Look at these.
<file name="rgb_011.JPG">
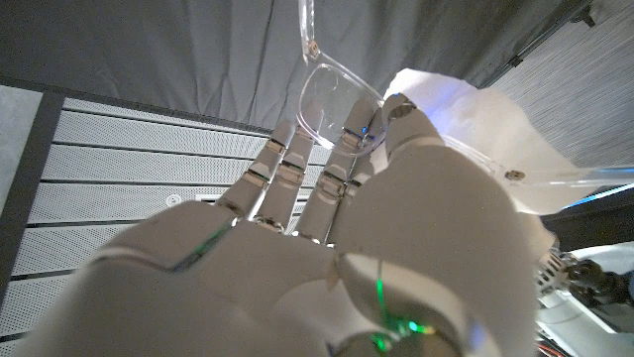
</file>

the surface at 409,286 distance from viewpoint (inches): 1.9
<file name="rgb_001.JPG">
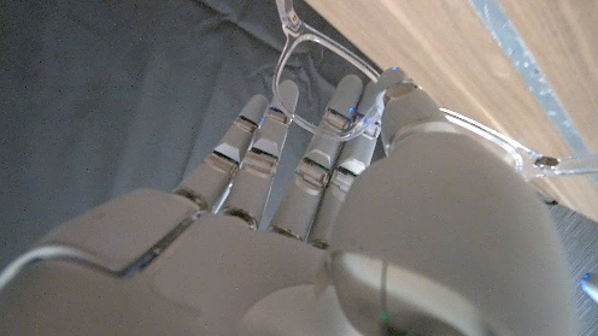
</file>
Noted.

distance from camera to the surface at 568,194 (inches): 19.3
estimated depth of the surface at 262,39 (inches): 15.2
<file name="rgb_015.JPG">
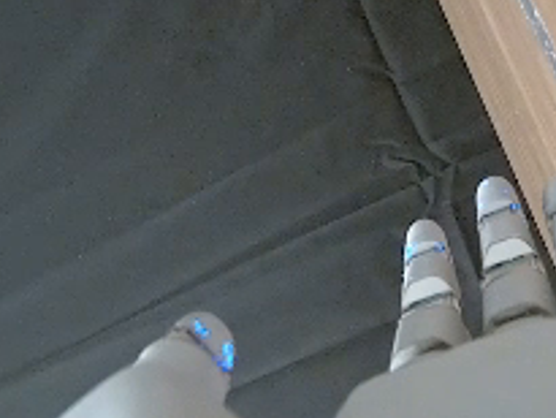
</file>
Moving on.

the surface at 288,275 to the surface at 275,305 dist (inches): 1.1
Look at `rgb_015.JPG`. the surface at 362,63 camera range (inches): 25.4
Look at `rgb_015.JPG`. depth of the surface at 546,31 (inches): 11.7
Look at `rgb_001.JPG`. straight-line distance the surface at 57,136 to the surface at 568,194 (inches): 32.9
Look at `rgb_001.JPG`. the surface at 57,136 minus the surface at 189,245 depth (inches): 11.7
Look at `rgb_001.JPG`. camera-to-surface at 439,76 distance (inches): 12.9
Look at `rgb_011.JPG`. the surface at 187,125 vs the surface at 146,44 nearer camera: surface at 146,44
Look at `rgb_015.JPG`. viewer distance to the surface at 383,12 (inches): 25.8
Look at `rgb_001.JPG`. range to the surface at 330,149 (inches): 5.3
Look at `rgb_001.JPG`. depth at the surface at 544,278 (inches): 1.9
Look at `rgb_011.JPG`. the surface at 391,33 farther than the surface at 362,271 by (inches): 21.3
